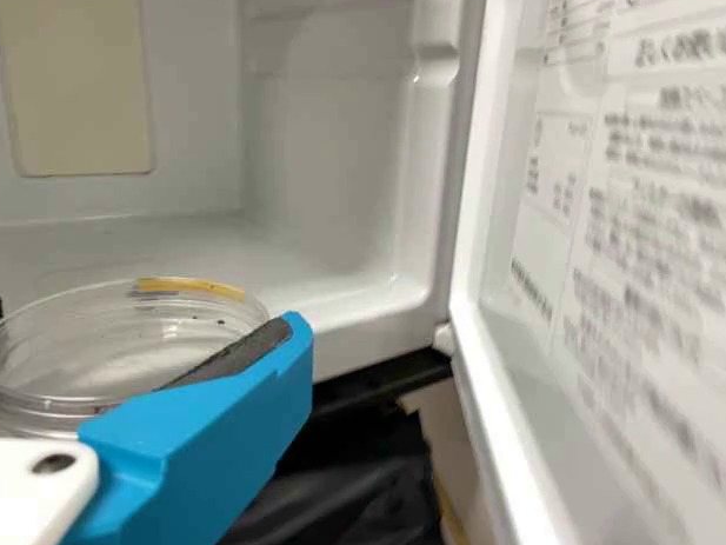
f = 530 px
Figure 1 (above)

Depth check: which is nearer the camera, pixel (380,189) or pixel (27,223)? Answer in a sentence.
The nearer one is pixel (380,189).
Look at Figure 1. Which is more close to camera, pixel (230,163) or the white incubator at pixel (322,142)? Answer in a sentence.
The white incubator at pixel (322,142) is closest.
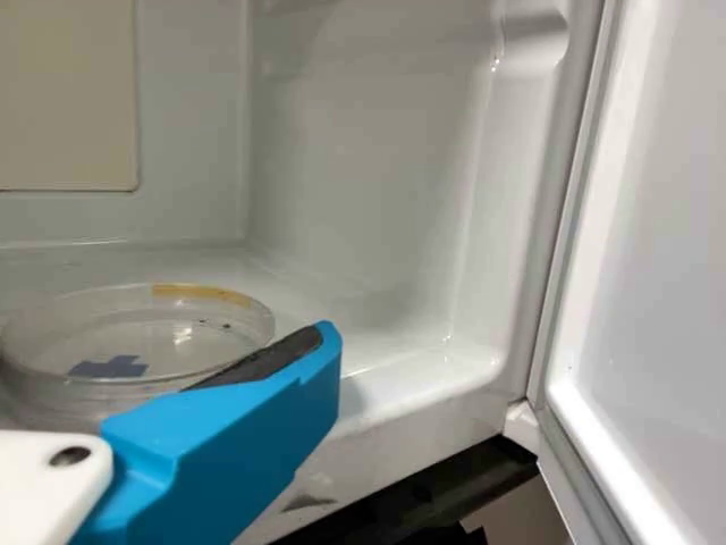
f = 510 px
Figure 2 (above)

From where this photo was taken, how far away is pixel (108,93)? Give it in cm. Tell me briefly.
Somewhere near 32.6 cm.
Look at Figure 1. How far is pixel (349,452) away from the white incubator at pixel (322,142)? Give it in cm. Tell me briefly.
About 21.7 cm apart.
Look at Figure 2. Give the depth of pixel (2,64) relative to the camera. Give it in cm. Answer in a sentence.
I'd say 28.8 cm.
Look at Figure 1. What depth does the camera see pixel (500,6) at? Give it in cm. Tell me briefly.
26.6 cm.
